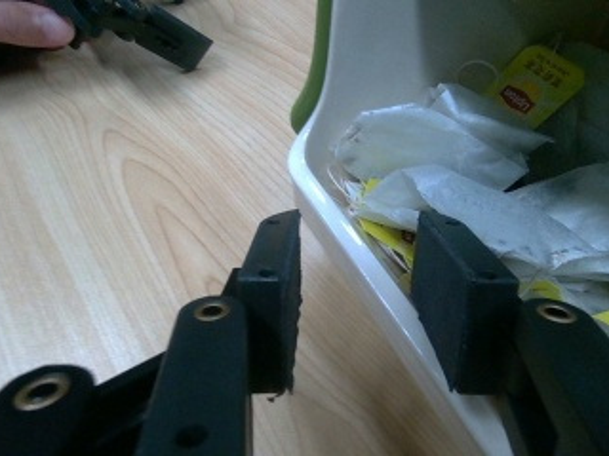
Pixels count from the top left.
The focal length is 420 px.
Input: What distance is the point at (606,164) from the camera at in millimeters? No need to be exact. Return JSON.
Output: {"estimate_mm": 118}
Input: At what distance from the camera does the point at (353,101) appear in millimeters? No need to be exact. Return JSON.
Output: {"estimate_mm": 129}
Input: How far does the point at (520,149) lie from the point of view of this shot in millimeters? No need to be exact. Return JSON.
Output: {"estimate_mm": 134}
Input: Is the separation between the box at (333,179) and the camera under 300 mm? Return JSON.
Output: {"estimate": true}
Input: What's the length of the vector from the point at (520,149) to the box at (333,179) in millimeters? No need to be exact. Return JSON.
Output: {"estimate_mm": 63}
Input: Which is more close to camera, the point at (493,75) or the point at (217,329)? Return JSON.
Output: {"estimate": "point at (217,329)"}
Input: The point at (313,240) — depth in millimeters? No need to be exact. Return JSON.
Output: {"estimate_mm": 185}
